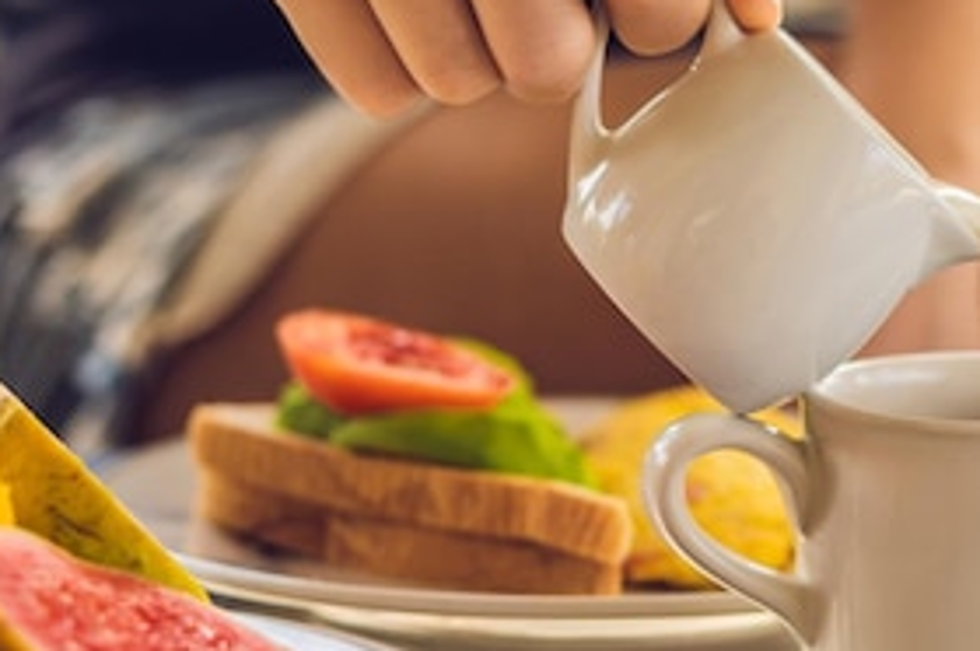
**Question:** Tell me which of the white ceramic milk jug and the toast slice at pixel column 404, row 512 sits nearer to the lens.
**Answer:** The white ceramic milk jug is nearer the lens.

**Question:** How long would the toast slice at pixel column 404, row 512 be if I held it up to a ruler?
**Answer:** That's around 11.5 cm.

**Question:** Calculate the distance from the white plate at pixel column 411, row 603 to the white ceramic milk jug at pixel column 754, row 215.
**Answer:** ~16.2 cm

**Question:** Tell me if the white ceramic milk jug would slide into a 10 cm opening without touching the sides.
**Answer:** yep

